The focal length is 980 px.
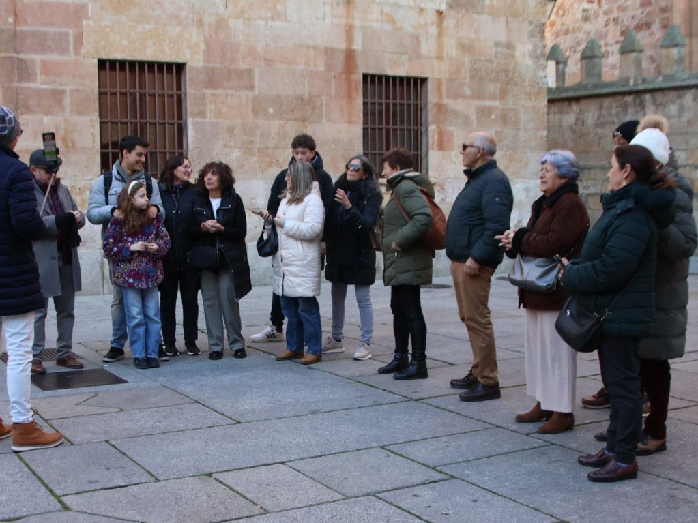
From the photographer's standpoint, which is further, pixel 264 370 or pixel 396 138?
pixel 396 138

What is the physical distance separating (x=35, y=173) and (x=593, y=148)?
1441 cm

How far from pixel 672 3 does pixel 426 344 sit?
18198 millimetres

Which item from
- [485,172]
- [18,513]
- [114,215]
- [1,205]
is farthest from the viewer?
[114,215]

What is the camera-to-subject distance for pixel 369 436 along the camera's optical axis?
19.0ft

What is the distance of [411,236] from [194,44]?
715 cm

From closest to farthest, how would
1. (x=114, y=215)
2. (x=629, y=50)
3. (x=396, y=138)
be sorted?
1. (x=114, y=215)
2. (x=396, y=138)
3. (x=629, y=50)

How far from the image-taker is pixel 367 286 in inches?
324

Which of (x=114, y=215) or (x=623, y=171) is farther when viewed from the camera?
(x=114, y=215)

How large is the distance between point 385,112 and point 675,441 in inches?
401

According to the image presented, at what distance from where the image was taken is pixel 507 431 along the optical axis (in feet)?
19.6

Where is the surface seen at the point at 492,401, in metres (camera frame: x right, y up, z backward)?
(0.98, -0.96, -6.76)

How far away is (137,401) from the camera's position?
6.65 meters

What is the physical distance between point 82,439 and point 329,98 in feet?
31.7

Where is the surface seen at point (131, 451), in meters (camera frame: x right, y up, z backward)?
(-1.22, -1.07, -5.45)

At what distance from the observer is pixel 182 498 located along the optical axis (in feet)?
15.2

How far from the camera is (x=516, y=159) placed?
54.4 ft

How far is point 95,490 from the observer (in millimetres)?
4747

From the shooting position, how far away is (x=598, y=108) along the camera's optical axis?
20.0m

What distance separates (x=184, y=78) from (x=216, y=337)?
5969mm

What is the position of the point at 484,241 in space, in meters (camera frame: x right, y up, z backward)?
(0.88, 0.13, -6.46)

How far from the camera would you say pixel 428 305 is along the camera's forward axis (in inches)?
461
